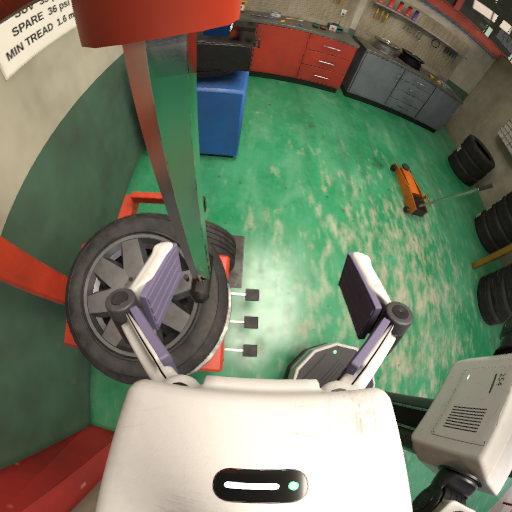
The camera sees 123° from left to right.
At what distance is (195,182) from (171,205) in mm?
35

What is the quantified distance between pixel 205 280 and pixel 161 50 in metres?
0.373

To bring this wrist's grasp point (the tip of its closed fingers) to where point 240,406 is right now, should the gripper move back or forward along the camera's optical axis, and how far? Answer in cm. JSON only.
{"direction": "back", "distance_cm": 8.9}

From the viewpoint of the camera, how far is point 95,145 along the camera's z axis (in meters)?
1.103

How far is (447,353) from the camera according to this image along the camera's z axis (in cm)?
159.0

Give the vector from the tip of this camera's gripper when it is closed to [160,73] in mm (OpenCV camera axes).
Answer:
(-46, -86, -58)

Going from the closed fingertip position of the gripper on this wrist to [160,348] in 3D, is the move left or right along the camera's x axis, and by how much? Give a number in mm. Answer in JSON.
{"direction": "left", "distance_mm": 36}

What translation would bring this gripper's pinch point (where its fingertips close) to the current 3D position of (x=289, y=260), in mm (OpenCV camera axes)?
(235, 28, 1548)

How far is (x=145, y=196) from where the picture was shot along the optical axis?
3.878 feet

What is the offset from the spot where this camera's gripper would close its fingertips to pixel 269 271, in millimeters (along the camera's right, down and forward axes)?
(89, 102, 1497)

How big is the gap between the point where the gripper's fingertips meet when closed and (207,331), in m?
0.558

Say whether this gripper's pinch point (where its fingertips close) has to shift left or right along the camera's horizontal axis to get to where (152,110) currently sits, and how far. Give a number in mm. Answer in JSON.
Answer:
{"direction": "left", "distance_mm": 56}

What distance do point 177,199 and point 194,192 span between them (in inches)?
0.56

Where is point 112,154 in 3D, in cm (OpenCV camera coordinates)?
(-99.7, -70.5, 134.2)

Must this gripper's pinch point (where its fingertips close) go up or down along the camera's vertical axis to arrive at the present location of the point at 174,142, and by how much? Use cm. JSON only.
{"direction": "up", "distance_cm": 7.0}

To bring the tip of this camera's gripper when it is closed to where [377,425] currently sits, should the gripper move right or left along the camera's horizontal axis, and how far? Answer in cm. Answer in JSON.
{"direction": "right", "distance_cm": 2.6}

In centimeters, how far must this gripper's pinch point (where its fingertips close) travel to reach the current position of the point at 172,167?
8.4

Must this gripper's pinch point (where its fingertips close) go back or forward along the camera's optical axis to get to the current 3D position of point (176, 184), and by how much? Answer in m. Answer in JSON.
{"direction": "forward", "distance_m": 0.020}

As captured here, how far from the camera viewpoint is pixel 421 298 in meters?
1.743

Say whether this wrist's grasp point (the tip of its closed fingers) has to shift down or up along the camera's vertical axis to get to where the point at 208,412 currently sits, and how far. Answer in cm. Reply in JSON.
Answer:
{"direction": "down", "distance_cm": 3.1}
